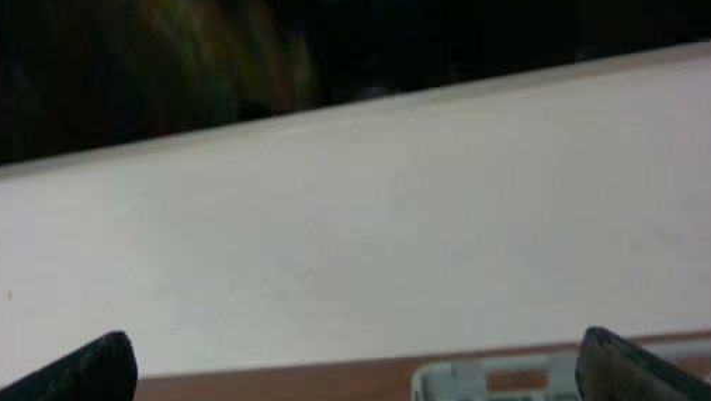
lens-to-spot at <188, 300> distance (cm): 69.6
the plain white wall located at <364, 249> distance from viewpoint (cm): 64.6
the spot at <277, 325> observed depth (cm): 68.3
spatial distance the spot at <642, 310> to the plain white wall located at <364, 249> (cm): 38.1
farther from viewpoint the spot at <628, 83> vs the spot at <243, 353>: spot at <243, 353>
